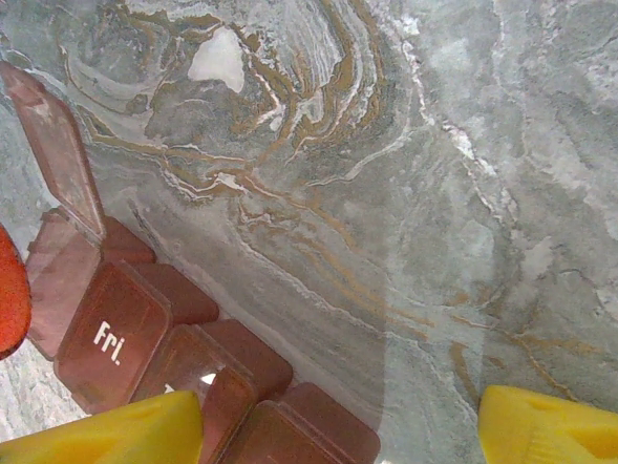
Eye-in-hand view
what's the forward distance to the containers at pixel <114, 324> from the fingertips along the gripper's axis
approx. 1.7 cm
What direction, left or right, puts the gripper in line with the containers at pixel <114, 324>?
left
